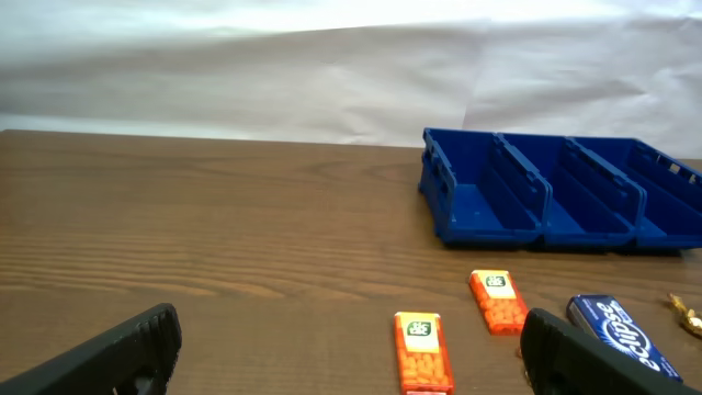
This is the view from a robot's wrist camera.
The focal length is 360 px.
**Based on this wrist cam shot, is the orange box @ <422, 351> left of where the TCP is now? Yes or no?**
no

